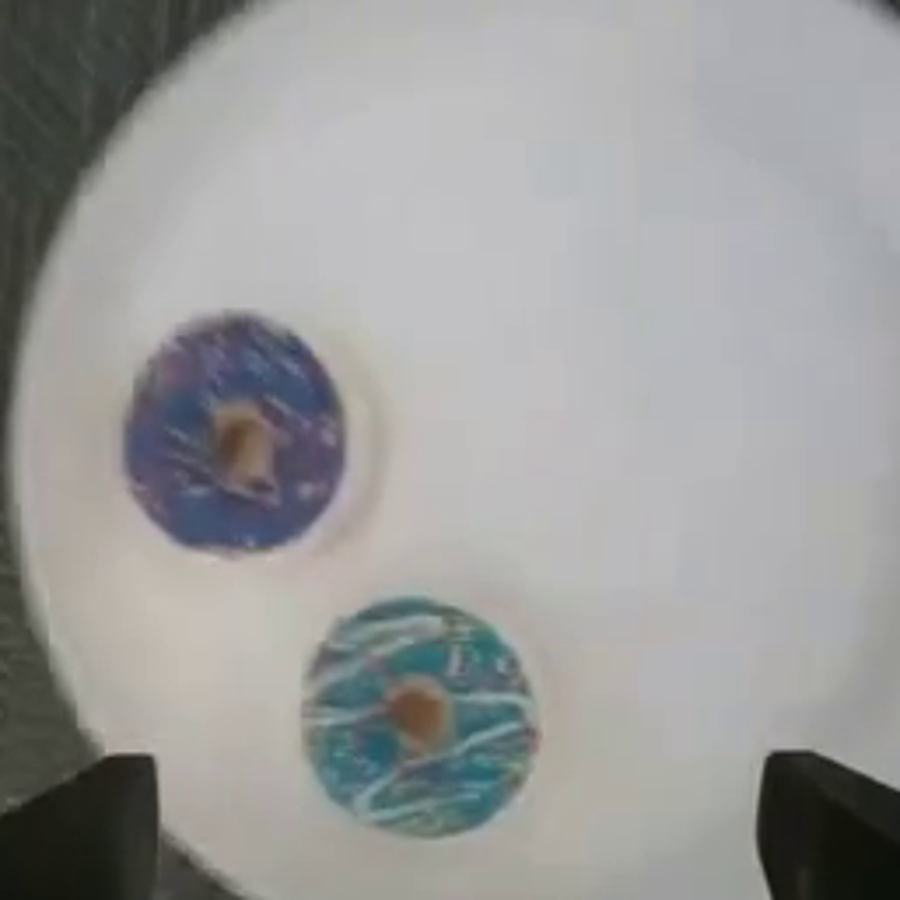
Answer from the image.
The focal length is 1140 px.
Set the gripper width for the cyan sprinkled donut at column 414, row 691: how wide is it, in cm? Number only.
=> 4.3
What distance separates the cyan sprinkled donut at column 414, row 691 from the camera, in cm? Number only.
=> 21.3
